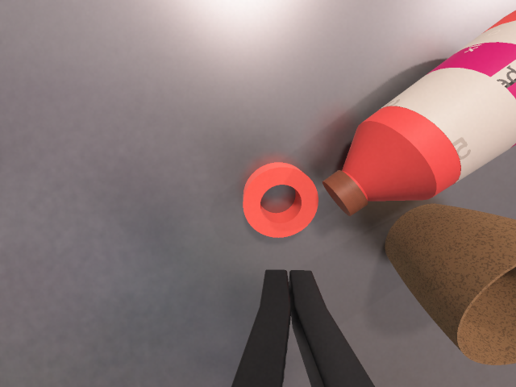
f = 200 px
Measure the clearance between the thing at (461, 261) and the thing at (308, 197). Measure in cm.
Around 8.1 centimetres.

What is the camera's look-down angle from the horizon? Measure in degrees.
Around 70°.

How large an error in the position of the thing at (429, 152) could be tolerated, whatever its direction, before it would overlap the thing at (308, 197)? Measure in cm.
Around 0.5 centimetres.

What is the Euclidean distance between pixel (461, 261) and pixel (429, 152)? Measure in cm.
Around 7.7 centimetres.

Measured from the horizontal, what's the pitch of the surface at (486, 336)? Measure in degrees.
Around 86°.

